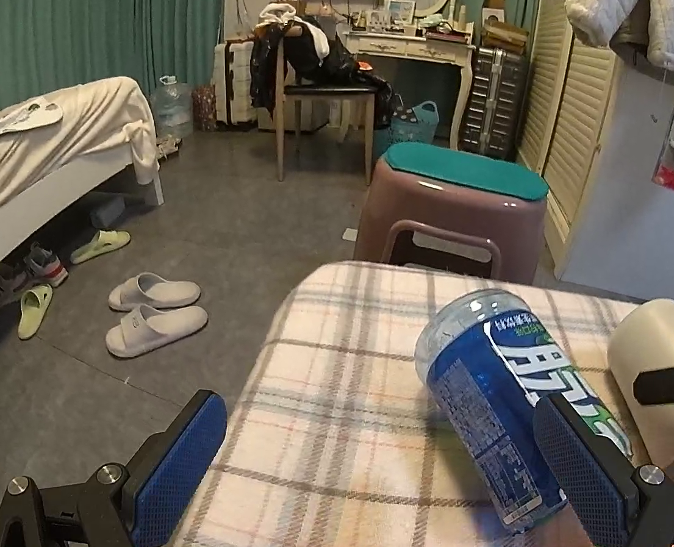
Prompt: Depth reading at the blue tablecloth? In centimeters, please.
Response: blue tablecloth not found

